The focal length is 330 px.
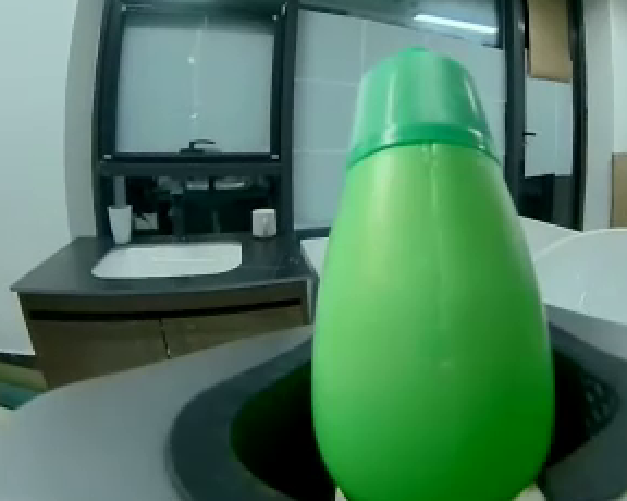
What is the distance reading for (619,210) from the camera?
6.585 feet

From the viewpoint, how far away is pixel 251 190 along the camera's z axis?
1.740 meters

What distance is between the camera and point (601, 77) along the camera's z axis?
1.719 m

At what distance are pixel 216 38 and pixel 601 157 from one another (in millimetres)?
2961

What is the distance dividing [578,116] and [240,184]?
2.695 m

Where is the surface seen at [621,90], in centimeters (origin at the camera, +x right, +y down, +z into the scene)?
(247.9, -117.8, 167.0)

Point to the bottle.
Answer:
(432, 308)

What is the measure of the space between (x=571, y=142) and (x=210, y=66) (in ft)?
9.101

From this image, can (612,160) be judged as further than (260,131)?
Yes

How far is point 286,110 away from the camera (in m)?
1.578

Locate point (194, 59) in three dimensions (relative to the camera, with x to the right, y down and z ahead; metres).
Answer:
(-0.636, -0.878, 1.469)

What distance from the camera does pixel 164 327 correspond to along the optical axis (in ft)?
2.876

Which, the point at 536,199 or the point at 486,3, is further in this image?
the point at 536,199

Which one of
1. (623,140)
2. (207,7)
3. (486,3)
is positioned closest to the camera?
(207,7)

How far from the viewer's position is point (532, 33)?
66.46 inches

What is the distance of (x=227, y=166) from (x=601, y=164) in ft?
9.227

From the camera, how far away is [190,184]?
1668 millimetres

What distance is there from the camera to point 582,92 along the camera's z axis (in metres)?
1.911
